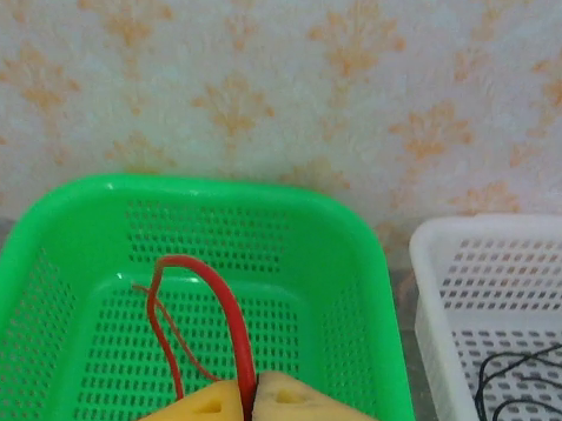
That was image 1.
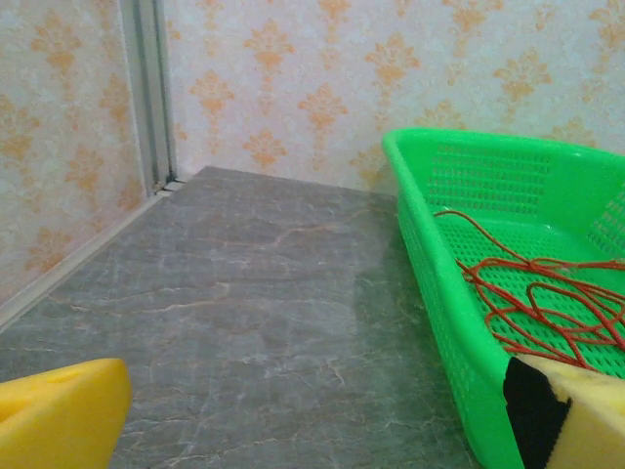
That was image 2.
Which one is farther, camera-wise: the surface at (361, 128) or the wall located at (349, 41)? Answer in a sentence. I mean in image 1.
Of the surface at (361, 128) and the wall located at (349, 41), the more distant from the viewpoint is the surface at (361, 128).
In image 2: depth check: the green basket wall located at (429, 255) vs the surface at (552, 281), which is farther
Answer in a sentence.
From the camera's viewpoint, the farther of the green basket wall located at (429, 255) and the surface at (552, 281) is the surface at (552, 281).
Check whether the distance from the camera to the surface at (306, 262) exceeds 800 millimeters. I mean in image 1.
No.
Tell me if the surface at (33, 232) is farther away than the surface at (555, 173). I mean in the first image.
No.
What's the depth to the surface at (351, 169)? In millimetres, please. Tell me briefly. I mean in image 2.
The depth of the surface at (351, 169) is 498 millimeters.
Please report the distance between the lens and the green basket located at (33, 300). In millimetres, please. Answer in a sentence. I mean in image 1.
The distance between the lens and the green basket located at (33, 300) is 306 millimeters.
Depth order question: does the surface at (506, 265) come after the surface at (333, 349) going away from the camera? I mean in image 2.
Yes.
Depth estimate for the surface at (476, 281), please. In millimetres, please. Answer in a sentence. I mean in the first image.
The surface at (476, 281) appears at a camera distance of 401 millimeters.
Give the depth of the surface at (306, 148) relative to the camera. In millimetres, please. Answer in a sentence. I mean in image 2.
Judging by eye, the surface at (306, 148) is 497 millimeters from the camera.
